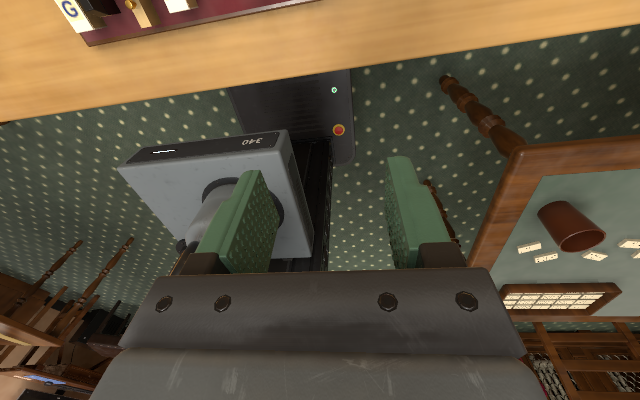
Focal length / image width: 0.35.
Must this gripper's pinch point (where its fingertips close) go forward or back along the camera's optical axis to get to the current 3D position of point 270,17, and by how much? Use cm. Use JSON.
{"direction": "forward", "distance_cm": 14.3}

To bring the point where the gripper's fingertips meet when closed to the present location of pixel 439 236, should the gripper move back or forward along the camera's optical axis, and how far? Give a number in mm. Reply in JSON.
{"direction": "back", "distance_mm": 54}

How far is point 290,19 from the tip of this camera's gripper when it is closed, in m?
0.25

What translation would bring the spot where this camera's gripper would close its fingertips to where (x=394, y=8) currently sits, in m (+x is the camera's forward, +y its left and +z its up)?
(0.130, -0.077, 0.202)

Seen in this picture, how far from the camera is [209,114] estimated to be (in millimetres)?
1225

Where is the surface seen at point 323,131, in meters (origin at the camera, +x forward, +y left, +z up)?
(0.974, -0.014, 0.275)

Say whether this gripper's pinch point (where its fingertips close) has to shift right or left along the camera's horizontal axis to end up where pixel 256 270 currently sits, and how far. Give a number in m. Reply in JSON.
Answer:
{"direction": "left", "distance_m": 0.032}

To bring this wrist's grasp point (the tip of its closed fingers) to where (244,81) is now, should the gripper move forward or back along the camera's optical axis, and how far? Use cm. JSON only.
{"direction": "forward", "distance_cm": 19.1}

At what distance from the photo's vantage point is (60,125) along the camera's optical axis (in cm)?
132.5

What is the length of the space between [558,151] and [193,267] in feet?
1.98

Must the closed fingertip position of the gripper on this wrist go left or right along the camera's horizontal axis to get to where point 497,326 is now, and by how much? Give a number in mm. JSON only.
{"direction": "right", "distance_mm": 34}

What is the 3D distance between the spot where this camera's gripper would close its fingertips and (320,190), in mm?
629

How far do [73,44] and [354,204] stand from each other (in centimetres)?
139.1

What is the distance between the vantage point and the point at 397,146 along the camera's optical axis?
50.15 inches

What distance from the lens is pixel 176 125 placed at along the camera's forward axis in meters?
1.28

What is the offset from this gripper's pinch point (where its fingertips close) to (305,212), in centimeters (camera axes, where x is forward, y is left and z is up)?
(39.4, 3.5, -3.2)

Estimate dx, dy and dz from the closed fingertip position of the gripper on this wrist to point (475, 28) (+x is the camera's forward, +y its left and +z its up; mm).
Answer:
(137, -169, 185)

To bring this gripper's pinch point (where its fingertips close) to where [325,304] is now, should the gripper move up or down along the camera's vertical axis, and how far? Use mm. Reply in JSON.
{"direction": "down", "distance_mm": 31}

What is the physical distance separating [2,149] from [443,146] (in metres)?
2.56

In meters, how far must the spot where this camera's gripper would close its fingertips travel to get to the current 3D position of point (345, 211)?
1.50
